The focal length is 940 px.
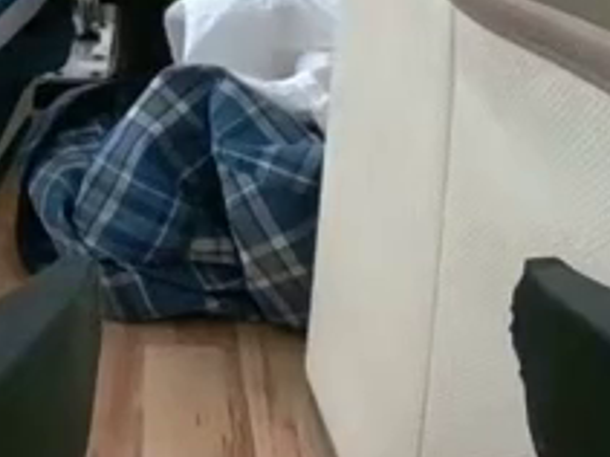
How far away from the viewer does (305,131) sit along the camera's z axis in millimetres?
414

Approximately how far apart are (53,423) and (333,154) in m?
0.258

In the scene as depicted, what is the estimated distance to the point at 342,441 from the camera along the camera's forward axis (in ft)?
1.157

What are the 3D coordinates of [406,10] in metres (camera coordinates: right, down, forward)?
(0.027, -0.060, 0.256)

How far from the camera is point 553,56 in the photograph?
0.186 m

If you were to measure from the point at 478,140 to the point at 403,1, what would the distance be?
0.185 ft

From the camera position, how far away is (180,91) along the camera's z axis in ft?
1.370

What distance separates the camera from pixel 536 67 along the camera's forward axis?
0.193 meters

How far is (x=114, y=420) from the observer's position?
14.71 inches

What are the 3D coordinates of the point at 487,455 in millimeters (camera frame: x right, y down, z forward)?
(42, 53, 231)

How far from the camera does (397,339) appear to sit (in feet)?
0.941

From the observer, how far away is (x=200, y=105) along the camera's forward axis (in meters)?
0.414

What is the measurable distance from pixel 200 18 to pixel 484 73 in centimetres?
29.5

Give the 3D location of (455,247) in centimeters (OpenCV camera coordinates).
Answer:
(3.7, 0.4, 23.8)

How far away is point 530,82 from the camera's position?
195 mm

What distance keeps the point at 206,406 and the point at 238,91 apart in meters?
0.135
